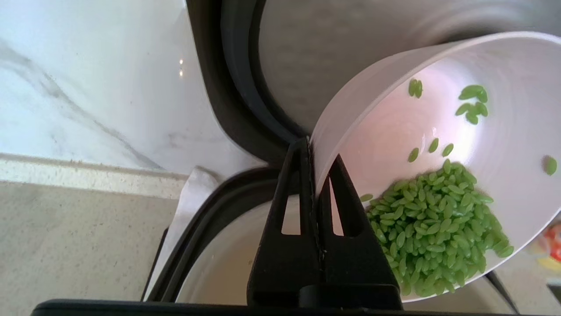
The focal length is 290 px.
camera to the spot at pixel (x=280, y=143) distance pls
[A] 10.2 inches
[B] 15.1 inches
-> A
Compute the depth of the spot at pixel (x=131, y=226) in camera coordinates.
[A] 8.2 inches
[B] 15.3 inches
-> B
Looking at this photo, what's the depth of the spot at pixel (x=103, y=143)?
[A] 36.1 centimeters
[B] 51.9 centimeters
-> A
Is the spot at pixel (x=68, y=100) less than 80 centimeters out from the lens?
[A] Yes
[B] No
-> A
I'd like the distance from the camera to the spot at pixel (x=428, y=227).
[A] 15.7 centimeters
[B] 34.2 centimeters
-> A
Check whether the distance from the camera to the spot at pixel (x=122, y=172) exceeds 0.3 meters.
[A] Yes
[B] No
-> A
